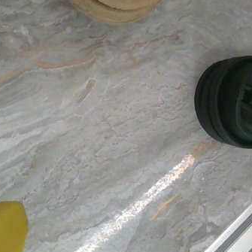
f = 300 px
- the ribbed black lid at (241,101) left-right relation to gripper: right
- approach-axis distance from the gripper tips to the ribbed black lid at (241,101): 7 inches
